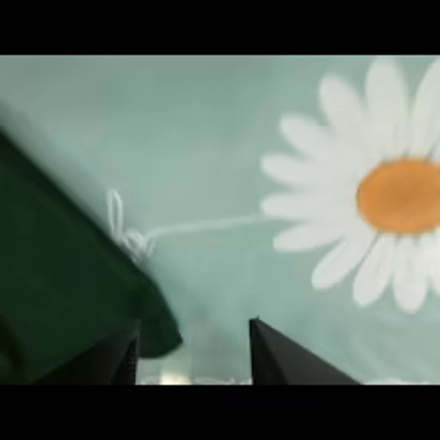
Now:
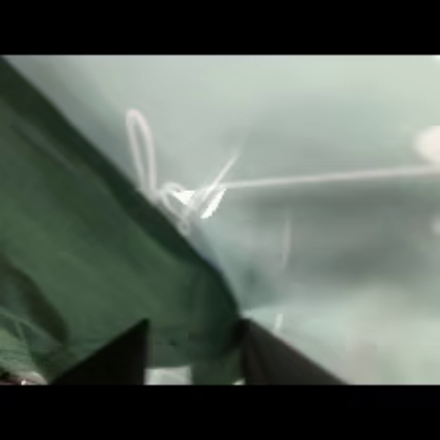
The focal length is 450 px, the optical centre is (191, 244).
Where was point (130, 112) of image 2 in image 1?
[110, 191]
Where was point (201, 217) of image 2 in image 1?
[150, 253]
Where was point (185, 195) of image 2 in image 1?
[141, 239]
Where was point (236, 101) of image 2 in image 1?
[174, 182]
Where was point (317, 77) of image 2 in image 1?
[214, 171]
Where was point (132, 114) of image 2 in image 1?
[111, 192]
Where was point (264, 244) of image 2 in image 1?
[190, 266]
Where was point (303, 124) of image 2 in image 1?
[209, 194]
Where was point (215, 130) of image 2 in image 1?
[161, 199]
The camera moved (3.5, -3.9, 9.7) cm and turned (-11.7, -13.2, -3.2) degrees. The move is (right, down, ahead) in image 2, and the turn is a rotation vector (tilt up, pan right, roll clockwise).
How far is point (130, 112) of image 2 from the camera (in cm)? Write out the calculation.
Match in image 1: (110, 191)
Lens distortion: small
With the camera's turn undone = (110, 191) rotated by (11.7, 13.2, 3.2) degrees = (219, 94)
Parallax in x = 219 - 130 = 89 px
Pixels from centre = 219 - 191 = 28 px
Depth = (focal length * move right - pixels from centre * move ahead) / parallax = (450 * 3.5 - 28 * 9.7) / 89 = (1575 - 271.6) / 89 = 1303.4 / 89 = 14.6 cm
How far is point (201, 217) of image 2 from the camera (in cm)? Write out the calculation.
Match in image 1: (150, 253)
Lens distortion: small
With the camera's turn undone = (150, 253) rotated by (11.7, 13.2, 3.2) degrees = (257, 160)
Parallax in y = 160 - 217 = -57 px
Pixels from centre = 160 - 244 = -84 px
Depth = (focal length * move down - pixels from centre * move ahead) / parallax = (450 * (-3.9) - (-84) * 9.7) / (-57) = (-1755 - (-814.8)) / (-57) = -940.2 / (-57) = 16.5 cm
